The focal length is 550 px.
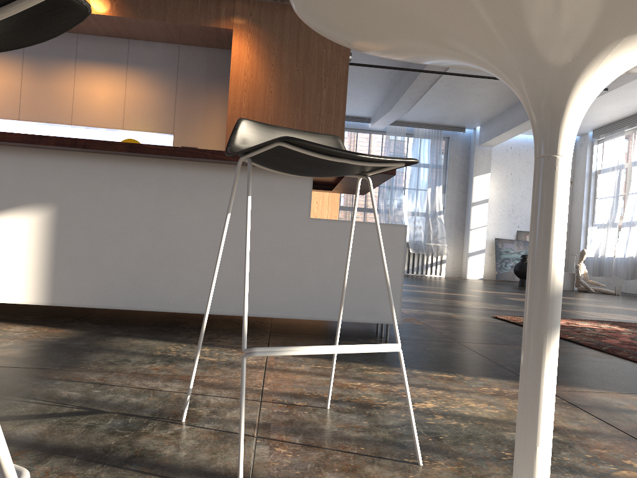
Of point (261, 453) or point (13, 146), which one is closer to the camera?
point (261, 453)

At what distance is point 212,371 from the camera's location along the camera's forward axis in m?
2.10

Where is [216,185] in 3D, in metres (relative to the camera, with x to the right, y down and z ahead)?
(-0.67, -0.35, 2.93)

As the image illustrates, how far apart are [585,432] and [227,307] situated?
188 cm

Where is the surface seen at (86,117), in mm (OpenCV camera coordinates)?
(-2506, -1309, 5394)

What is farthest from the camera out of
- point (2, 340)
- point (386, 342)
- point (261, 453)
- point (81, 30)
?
point (81, 30)

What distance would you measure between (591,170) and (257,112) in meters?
11.7

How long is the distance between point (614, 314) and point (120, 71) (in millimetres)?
5792

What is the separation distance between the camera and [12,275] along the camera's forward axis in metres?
2.82

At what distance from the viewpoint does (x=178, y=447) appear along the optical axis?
1305 millimetres

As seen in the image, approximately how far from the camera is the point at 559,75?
752 mm

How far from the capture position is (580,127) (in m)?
13.7

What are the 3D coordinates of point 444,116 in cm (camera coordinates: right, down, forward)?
(252, -330, 1355)

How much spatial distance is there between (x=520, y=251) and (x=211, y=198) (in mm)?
13143

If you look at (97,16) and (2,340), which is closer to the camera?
(2,340)

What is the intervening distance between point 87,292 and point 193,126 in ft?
9.93

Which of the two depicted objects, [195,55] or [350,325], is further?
[195,55]

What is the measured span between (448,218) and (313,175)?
44.9 feet

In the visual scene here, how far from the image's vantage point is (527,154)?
1503 cm

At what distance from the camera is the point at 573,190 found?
48.4ft

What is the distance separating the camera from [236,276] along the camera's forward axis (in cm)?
294

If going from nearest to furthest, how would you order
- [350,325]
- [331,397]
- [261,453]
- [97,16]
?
[261,453], [331,397], [350,325], [97,16]

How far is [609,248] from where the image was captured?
12.7m
